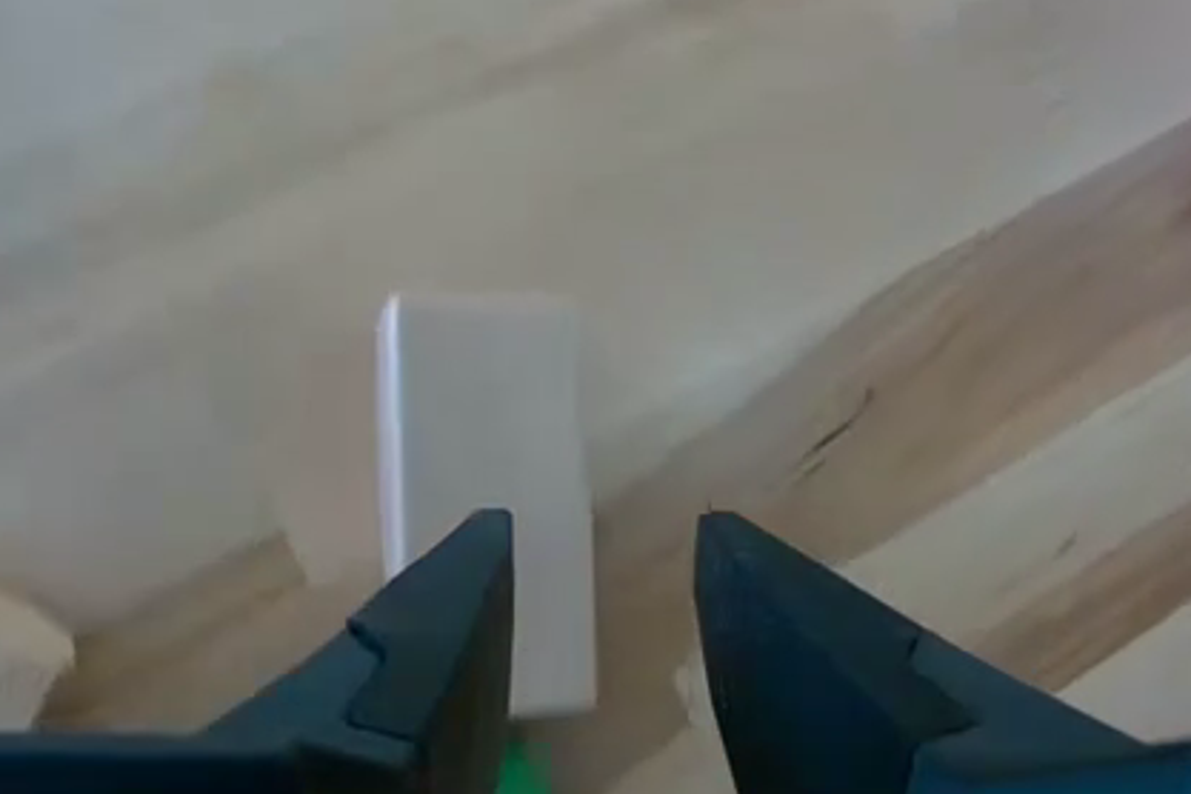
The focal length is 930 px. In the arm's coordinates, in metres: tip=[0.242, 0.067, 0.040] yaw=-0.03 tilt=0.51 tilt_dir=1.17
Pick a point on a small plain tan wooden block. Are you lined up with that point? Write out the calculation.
Small plain tan wooden block: at (481, 446)
Going straight down, the gripper lands at: (541, 546)
Gap right in the image ≈ -0.011 m
Gap up in the image ≈ 0.017 m
Image right, in the arm's axes = (cos(yaw), sin(yaw)) = (cos(-0.03), sin(-0.03)) = (1.000, -0.030)
Image up, in the arm's axes = (-sin(yaw), cos(yaw)) = (0.030, 1.000)
Move = gap right × image right + gap up × image up = -0.011 × (1.000, -0.030) + 0.017 × (0.030, 1.000) = (-0.010, 0.017) m
New position = tip + move = (0.242, 0.067) + (-0.010, 0.017) = (0.232, 0.084) m
Distance to move = √((-0.010)² + 0.017²) = 0.01972 m
Lined up (within 0.02 m)? 0.01972 < 0.02, so yes
